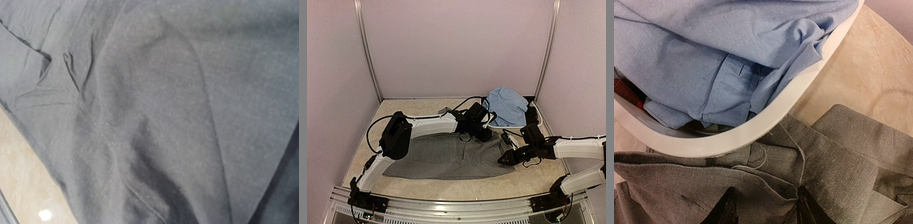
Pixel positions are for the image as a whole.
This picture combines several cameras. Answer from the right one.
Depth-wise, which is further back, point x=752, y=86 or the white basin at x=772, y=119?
Point x=752, y=86
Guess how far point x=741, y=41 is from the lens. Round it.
9cm
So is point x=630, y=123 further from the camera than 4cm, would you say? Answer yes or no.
Yes
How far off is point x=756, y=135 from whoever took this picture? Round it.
7cm
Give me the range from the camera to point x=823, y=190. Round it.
10cm
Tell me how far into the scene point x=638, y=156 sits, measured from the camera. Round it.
9cm
